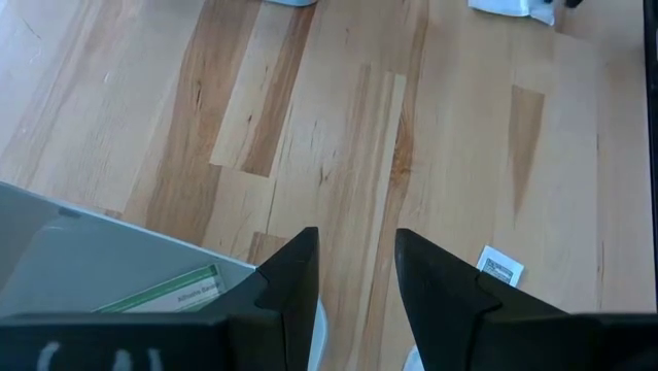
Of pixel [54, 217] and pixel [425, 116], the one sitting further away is pixel [425, 116].
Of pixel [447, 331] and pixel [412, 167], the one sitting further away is pixel [412, 167].
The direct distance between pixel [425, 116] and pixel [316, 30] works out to 12 cm.
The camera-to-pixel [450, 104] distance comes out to 28 cm.
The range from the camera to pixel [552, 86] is 29 cm.
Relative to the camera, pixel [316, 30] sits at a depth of 28 cm.
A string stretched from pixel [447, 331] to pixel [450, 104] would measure 24 cm.
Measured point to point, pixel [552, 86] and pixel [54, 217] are 40 cm apart.
